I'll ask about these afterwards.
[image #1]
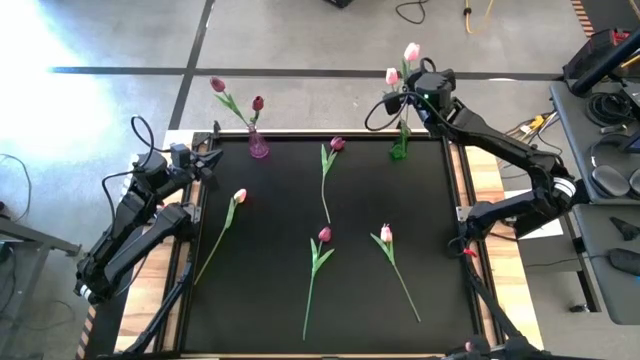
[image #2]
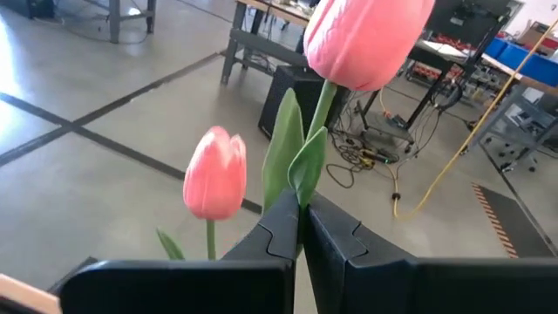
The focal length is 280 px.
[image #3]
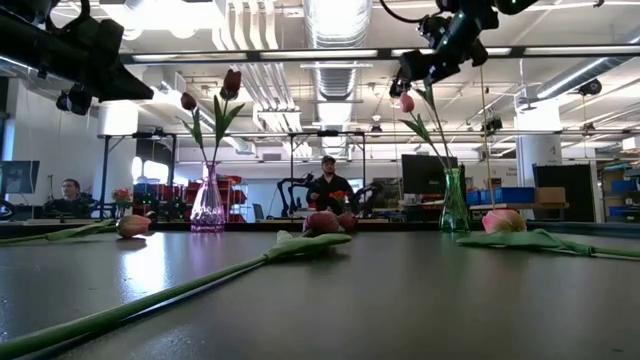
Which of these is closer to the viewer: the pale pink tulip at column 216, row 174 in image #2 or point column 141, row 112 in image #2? the pale pink tulip at column 216, row 174 in image #2
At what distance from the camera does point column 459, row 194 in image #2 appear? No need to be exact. 2.6m
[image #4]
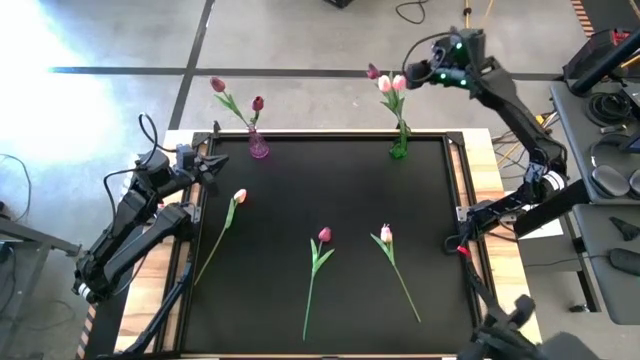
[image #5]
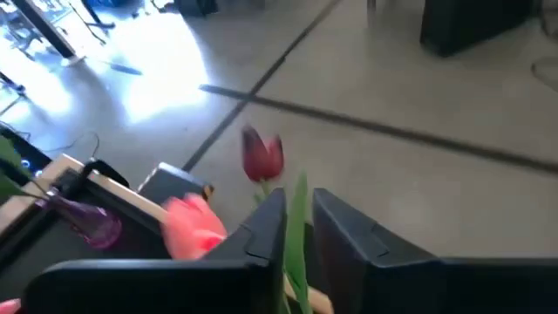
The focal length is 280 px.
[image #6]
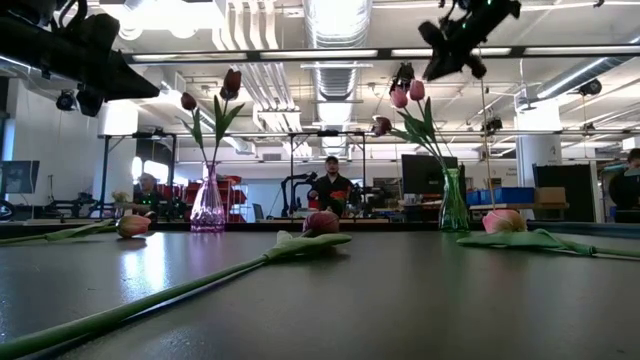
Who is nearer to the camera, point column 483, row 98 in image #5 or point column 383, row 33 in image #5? point column 483, row 98 in image #5
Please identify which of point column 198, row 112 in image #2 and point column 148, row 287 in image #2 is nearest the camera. point column 148, row 287 in image #2
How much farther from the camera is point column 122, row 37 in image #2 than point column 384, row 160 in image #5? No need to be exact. 1.4m
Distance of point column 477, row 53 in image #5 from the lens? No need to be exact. 1.8m
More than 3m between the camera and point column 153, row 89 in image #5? no
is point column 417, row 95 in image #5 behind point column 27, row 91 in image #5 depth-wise no
